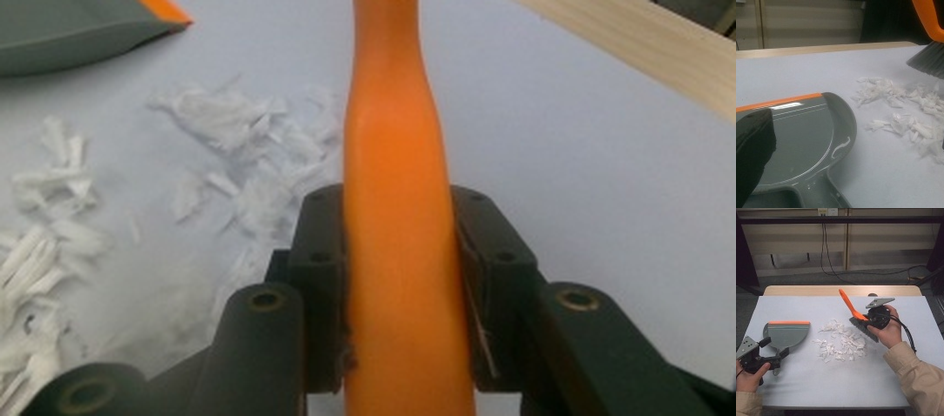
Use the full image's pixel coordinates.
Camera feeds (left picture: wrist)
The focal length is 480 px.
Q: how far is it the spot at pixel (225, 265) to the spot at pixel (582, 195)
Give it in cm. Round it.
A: Approximately 16 centimetres.
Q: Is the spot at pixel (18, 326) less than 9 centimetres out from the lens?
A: No.
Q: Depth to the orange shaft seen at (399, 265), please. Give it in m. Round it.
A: It's about 0.08 metres away.
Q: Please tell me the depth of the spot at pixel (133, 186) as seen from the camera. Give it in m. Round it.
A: Approximately 0.21 metres.
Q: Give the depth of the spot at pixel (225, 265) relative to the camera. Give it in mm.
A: About 194 millimetres.
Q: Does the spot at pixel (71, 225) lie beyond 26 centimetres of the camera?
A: No.
